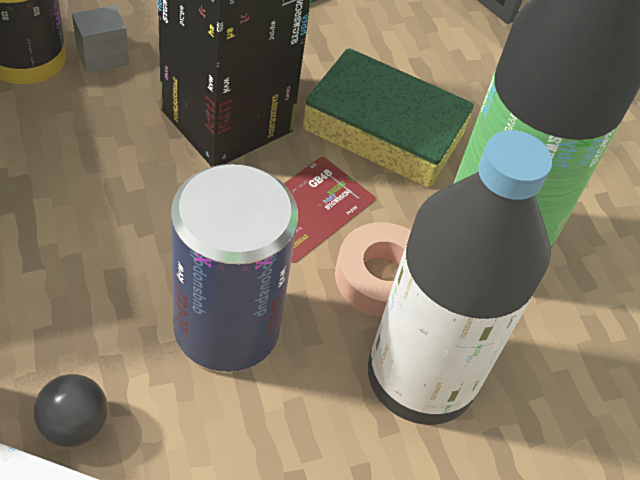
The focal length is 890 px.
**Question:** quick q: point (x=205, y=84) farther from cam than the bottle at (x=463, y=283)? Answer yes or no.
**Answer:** yes

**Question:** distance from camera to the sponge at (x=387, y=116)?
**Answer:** Estimated at 64.5 cm.

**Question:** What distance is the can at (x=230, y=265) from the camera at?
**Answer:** Maybe 44.8 cm.

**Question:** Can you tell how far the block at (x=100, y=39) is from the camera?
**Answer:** Around 65.9 cm.

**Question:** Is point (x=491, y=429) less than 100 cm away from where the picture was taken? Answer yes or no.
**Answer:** yes

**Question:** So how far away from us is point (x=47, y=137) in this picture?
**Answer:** Somewhere near 63.6 cm.

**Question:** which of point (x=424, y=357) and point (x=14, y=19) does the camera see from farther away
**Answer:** Point (x=14, y=19) sits farther back.

